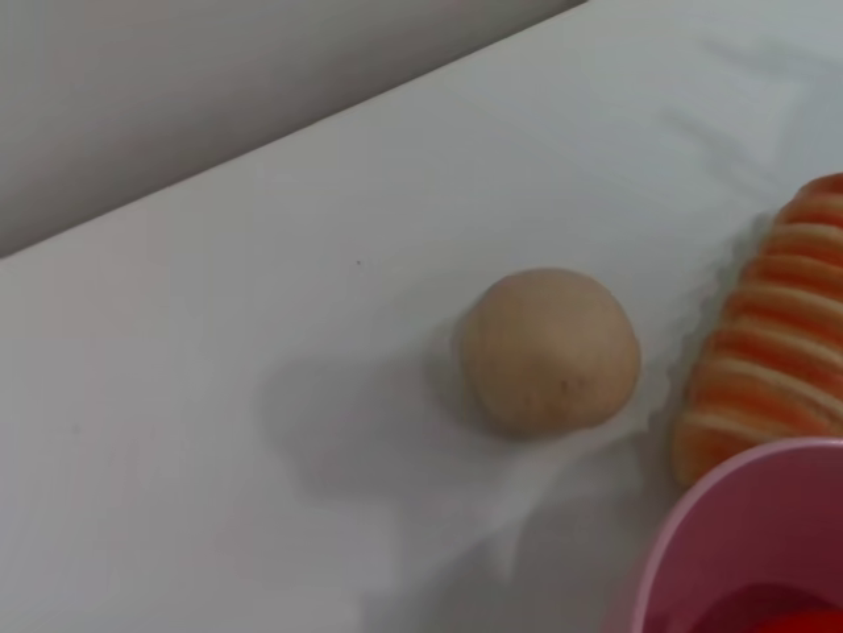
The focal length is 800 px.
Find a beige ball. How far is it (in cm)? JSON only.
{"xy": [548, 350], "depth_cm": 26.7}
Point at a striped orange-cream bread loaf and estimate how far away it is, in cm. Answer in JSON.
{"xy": [771, 330], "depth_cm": 27.4}
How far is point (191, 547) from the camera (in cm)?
27.5
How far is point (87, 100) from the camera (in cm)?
32.3
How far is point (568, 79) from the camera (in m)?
0.381
